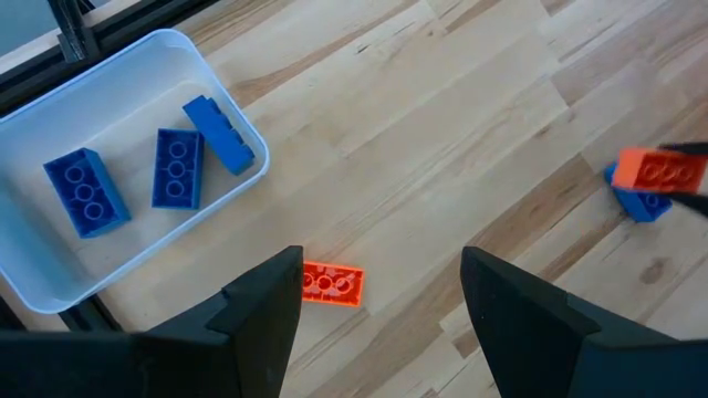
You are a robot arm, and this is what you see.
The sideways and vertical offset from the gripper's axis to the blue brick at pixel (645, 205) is 28.2 cm to the right and 7.0 cm down.
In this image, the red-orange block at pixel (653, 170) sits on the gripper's right.
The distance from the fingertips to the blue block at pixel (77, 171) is 28.8 cm.
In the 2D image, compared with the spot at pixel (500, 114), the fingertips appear lower.
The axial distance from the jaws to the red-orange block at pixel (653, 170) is 18.1 cm.
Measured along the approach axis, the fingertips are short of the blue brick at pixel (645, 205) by 24.1 cm.
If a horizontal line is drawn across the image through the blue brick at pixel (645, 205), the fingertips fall below it.
